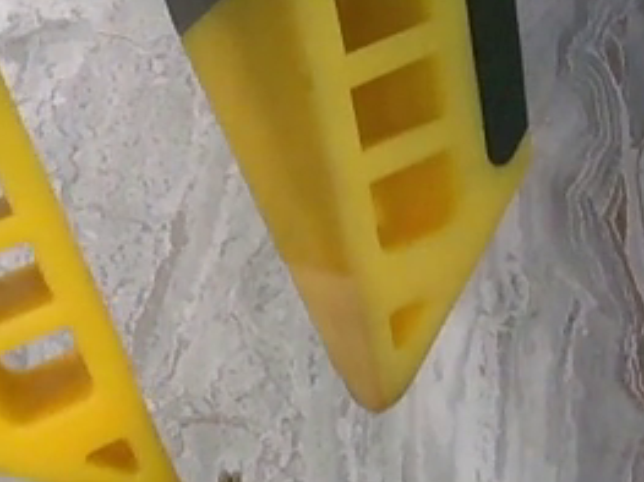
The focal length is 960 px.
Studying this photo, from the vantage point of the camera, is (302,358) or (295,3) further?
(302,358)

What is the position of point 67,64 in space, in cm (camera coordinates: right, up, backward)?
(-7.5, 5.2, -27.3)

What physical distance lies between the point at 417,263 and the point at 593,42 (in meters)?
0.215

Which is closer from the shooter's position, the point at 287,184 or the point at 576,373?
the point at 287,184

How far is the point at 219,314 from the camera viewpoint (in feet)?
0.849

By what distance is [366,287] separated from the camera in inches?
4.49

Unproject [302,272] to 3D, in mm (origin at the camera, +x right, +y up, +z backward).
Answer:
(-3, -4, -133)

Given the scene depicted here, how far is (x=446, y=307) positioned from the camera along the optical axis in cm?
12.1

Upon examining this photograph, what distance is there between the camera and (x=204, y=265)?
26.2cm

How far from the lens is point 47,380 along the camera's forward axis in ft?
0.348

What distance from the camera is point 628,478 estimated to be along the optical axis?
10.44 inches

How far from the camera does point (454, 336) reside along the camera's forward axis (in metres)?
0.269

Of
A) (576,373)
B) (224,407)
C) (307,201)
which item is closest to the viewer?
(307,201)

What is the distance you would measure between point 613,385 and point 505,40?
18.3cm

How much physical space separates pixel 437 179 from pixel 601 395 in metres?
0.175

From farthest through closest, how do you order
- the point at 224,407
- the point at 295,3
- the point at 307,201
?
the point at 224,407 → the point at 307,201 → the point at 295,3

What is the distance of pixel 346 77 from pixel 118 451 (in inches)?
1.97

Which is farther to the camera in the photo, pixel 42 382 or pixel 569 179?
pixel 569 179

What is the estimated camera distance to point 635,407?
0.892 ft

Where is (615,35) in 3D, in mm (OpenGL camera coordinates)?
(91, 65, -309)

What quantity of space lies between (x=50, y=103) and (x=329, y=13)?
0.612ft

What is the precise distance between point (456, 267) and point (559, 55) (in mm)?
202

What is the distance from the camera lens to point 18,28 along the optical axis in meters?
0.274
